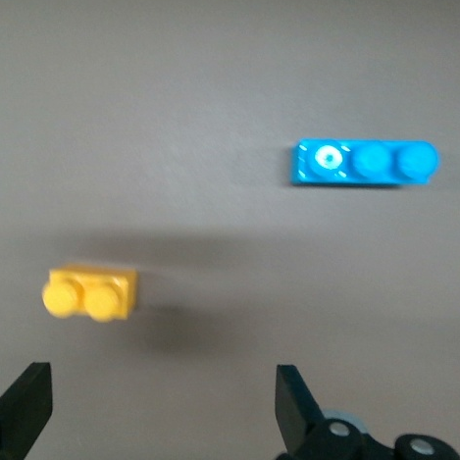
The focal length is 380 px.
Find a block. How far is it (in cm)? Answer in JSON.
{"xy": [370, 163], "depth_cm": 26.1}
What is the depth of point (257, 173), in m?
0.318
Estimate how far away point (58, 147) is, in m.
0.323
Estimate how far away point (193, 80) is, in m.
0.314
